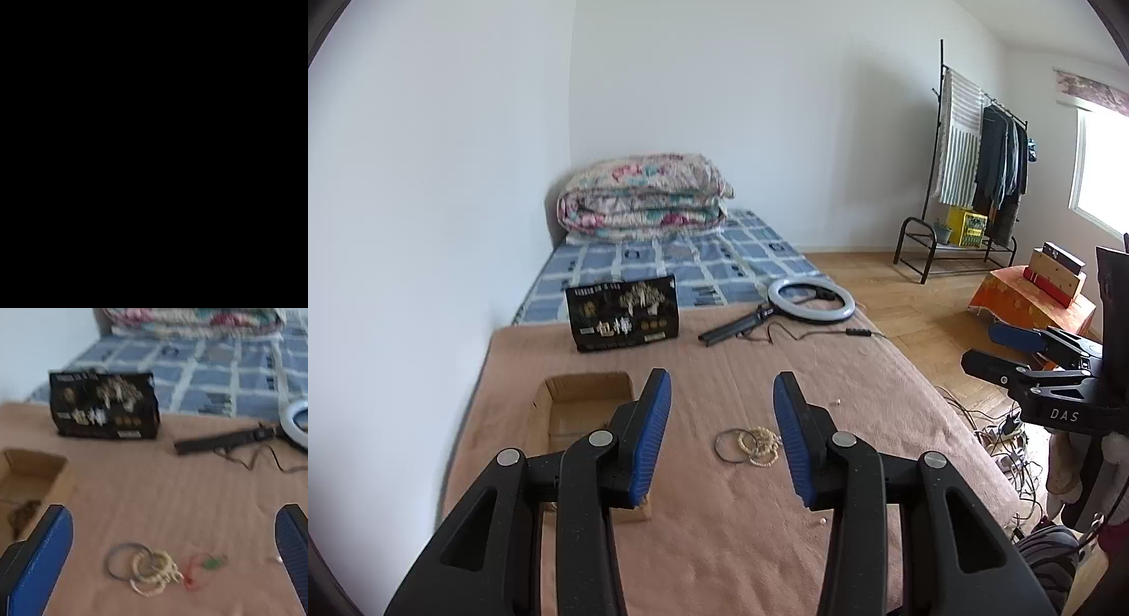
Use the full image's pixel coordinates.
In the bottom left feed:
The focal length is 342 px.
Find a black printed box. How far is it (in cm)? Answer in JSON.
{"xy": [104, 411], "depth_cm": 69.5}
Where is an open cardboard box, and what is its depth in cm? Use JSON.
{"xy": [15, 494], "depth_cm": 57.2}
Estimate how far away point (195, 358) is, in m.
1.12
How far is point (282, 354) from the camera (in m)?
1.13
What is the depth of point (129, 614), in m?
0.38
